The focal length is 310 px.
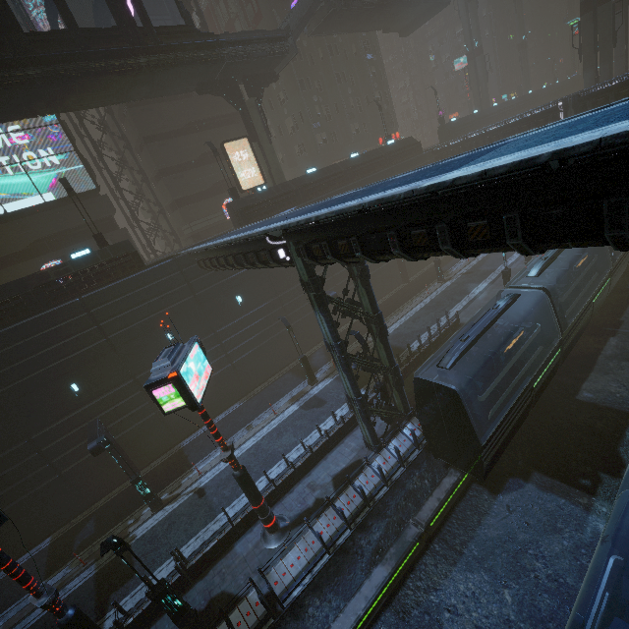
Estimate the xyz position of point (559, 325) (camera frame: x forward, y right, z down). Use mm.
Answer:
(15617, 12177, 561)

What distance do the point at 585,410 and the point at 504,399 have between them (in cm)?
452

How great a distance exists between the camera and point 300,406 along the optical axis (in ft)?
71.1

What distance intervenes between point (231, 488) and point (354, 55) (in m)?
51.2

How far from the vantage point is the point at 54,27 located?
2038cm

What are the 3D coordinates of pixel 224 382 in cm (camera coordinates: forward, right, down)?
(2456, -702, 533)

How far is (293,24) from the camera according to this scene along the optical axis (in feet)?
85.5

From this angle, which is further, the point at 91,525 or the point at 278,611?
the point at 91,525

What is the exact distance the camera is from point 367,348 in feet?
52.0

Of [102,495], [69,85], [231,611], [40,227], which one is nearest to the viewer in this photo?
[231,611]

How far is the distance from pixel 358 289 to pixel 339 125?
35.9 meters

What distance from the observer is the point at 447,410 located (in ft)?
40.1

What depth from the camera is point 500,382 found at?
15305mm

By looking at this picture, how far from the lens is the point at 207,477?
736 inches

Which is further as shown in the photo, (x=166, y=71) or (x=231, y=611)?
(x=166, y=71)

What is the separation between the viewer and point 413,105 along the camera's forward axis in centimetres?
7438

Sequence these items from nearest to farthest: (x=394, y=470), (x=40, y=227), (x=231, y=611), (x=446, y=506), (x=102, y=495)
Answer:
(x=231, y=611) < (x=446, y=506) < (x=394, y=470) < (x=102, y=495) < (x=40, y=227)

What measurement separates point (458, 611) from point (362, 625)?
3259mm

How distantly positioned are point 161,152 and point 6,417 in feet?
80.4

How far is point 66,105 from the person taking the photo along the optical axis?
68.2 ft

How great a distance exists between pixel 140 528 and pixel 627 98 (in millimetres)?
24795

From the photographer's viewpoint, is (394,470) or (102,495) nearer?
(394,470)

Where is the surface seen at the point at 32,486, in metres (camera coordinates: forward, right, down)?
(18.23, -16.33, 9.94)
